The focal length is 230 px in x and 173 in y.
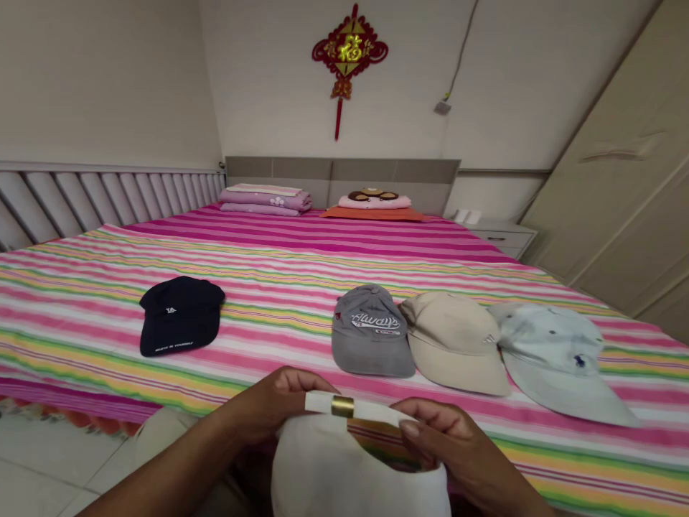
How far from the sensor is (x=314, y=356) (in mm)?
441

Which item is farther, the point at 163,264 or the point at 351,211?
the point at 351,211

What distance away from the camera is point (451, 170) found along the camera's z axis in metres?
2.009

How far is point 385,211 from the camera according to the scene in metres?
1.722

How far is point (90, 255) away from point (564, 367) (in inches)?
55.53

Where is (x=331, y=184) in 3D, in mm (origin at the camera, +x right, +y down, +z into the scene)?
(-132, -884, 2065)

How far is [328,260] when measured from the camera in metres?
0.901

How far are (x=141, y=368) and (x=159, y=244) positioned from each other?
0.772 metres

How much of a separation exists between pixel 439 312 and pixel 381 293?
12.1 cm

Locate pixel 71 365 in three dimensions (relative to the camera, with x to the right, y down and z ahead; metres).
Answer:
(-0.519, 0.271, 0.337)

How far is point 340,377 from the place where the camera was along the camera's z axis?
0.398m

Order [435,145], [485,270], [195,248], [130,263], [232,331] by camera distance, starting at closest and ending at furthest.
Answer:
[232,331], [130,263], [195,248], [485,270], [435,145]

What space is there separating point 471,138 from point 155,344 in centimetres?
245.0

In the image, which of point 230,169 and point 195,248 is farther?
point 230,169

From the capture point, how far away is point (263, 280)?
0.684 meters

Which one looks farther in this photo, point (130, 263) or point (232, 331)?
point (130, 263)

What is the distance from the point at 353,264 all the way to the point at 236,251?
0.481 meters

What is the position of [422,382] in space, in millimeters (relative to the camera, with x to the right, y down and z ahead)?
(129, 284, 416)

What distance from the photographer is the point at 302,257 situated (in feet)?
2.918

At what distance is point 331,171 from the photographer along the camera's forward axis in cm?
199.3

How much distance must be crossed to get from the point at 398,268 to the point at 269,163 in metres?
1.827

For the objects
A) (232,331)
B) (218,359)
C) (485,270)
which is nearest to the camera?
(218,359)

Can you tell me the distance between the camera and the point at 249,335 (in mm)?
459
